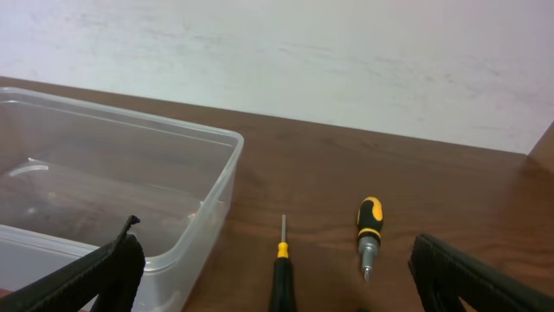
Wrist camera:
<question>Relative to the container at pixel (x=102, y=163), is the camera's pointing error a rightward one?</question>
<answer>yes</answer>
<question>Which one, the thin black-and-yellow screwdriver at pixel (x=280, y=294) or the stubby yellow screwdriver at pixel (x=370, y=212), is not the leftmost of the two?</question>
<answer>the stubby yellow screwdriver</answer>
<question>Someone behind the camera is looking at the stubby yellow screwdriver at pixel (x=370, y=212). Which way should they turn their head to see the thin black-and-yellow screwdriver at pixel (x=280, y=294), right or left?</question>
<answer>left</answer>
